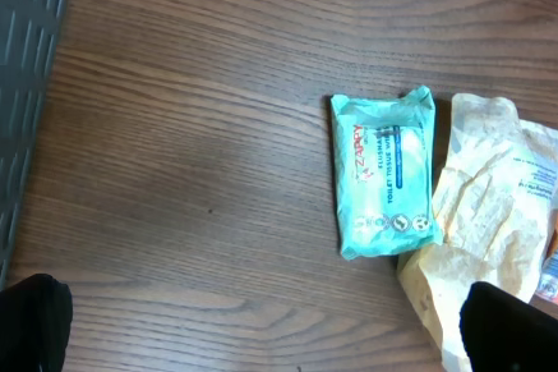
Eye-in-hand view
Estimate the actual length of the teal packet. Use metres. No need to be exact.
0.12 metres.

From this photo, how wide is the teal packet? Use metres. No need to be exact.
0.07 metres.

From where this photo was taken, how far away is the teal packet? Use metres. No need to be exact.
0.31 metres.

